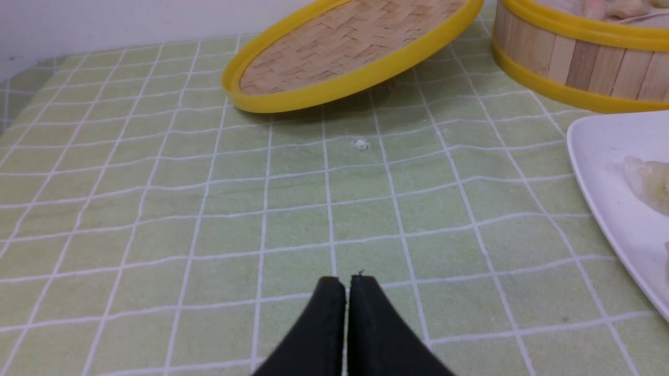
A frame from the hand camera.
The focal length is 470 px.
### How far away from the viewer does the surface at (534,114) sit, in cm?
39.8 centimeters

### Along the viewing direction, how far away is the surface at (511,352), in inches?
9.6 inches

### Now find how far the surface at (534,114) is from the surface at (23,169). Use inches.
17.1 inches

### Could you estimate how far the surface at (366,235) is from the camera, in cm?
31.2 centimeters

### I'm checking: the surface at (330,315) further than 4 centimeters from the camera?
yep

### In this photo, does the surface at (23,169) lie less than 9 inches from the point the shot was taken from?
nope

